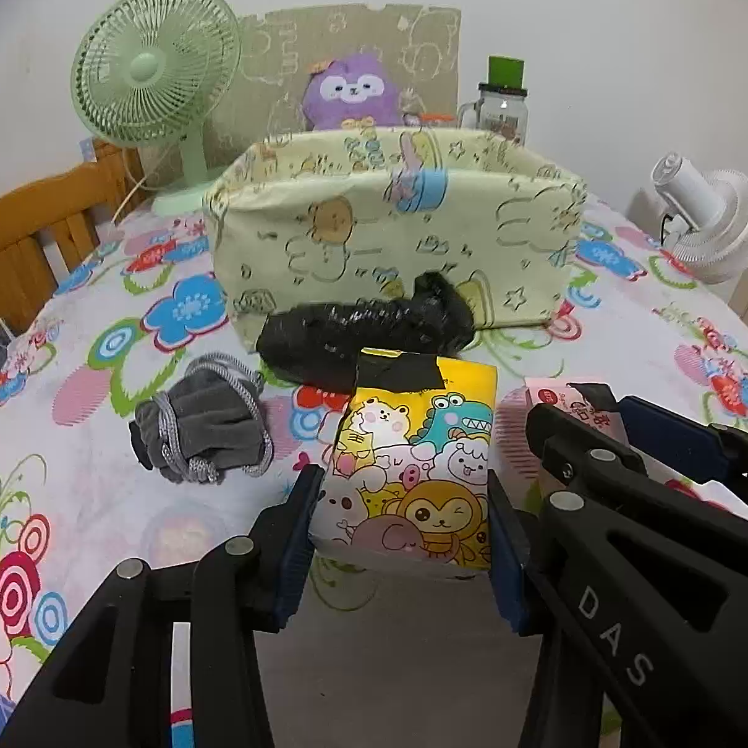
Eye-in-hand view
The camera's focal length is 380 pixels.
If depth is the z coordinate along the optical axis, pointing away from the lens, is the depth of the purple plush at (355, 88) higher than that of the yellow cartoon-animal tissue pack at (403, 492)? Return JSON. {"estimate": "yes"}
Suppose a sound pulse were emitted from the camera. Which would it hit later, the purple plush or the yellow cartoon-animal tissue pack? Return JSON. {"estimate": "the purple plush"}
